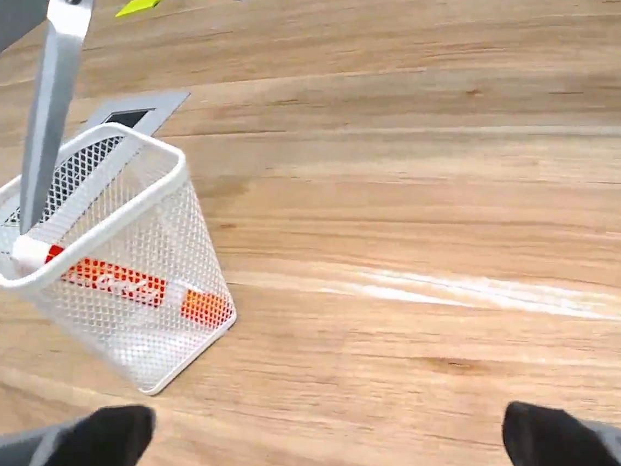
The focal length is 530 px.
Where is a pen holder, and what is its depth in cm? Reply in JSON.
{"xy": [118, 262], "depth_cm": 23.0}
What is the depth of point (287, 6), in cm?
68.6
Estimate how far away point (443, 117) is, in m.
0.41
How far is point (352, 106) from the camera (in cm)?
45.6
